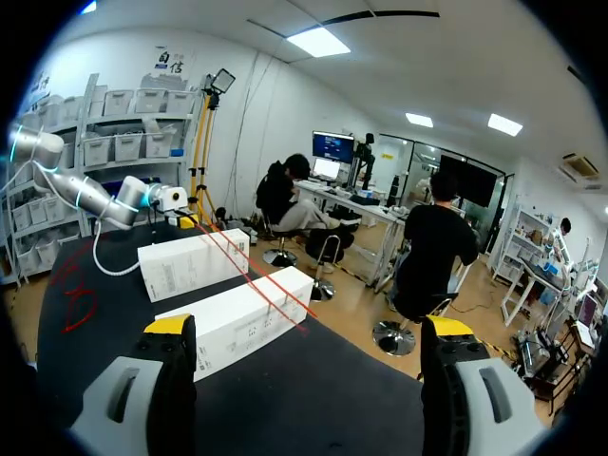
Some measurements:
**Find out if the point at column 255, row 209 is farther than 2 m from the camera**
yes

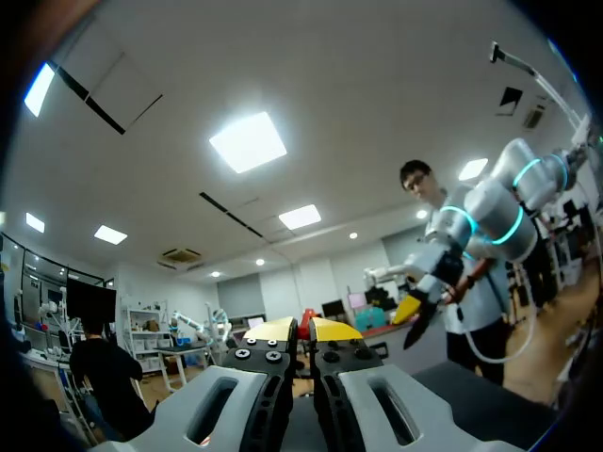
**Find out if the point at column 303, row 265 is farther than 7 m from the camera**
no

